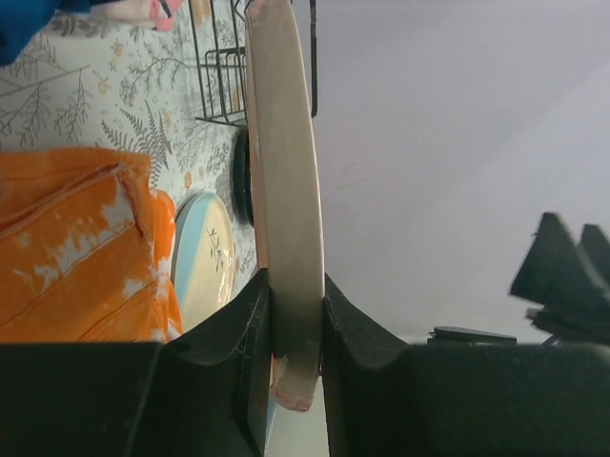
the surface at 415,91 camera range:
73 cm.
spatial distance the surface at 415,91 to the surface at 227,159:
40 cm.
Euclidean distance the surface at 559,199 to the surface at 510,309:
30 cm.
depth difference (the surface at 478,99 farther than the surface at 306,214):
61 cm.
